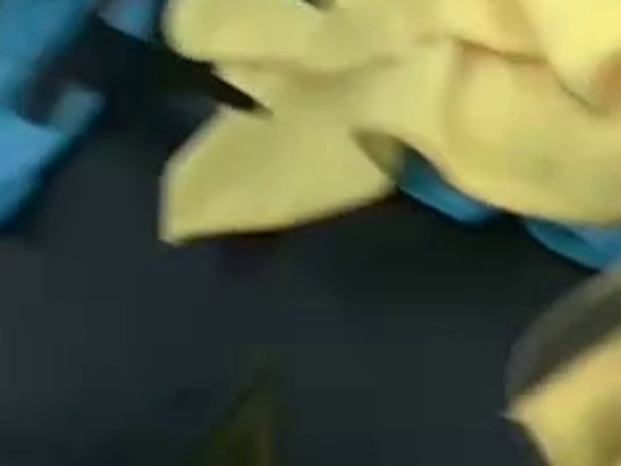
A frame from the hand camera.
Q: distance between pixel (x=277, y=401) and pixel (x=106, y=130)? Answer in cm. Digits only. 25.9
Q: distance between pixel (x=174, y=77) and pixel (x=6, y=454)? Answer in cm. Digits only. 27.1
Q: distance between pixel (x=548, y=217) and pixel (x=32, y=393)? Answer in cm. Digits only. 34.2
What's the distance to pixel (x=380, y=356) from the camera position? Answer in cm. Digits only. 40.4
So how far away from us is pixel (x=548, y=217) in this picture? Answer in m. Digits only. 0.346
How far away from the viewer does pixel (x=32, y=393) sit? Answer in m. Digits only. 0.533
